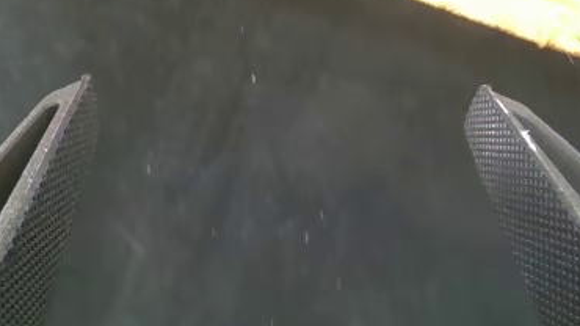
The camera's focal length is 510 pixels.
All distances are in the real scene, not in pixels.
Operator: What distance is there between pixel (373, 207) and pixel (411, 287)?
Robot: Close to 4.8 cm.
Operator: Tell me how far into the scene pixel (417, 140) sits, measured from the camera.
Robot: Around 28.9 cm.
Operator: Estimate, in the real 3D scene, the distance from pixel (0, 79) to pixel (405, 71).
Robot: ~23.1 cm
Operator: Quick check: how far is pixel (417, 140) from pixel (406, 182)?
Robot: Roughly 2.4 cm in a straight line.
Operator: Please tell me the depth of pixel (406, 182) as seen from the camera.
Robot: 28.9 cm from the camera.
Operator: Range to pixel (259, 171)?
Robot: Somewhere near 28.5 cm.
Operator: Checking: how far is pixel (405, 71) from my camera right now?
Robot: I'd estimate 28.8 cm.
